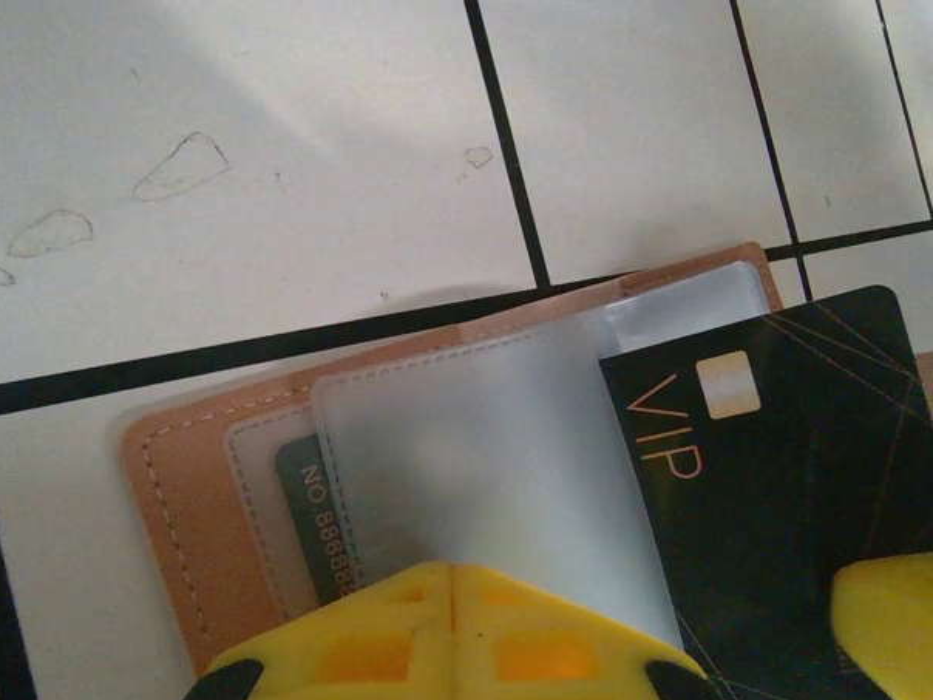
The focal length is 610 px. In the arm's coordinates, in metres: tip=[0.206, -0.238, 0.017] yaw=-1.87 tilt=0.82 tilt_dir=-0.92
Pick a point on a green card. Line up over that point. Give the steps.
Green card: pixel (312, 510)
Where the gripper would land: (413, 587)
Offset right in the picture ≈ -0.019 m
Offset up in the picture ≈ 0.013 m
Picture right, in the arm's axes = (cos(yaw), sin(yaw)) = (cos(-1.87), sin(-1.87)) = (-0.295, -0.956)
Picture up, in the arm's axes = (-sin(yaw), cos(yaw)) = (0.956, -0.295)
Move = offset right × picture right + offset up × picture up = -0.019 × (-0.295, -0.956) + 0.013 × (0.956, -0.295) = (0.018, 0.014) m
Target = tip + move = (0.206, -0.238) + (0.018, 0.014) = (0.224, -0.224) m
Length of the move = √(0.018² + 0.014²) = 0.023 m
Lined up to begin with (within 0.02 m)? 0.023 ≥ 0.02, so no
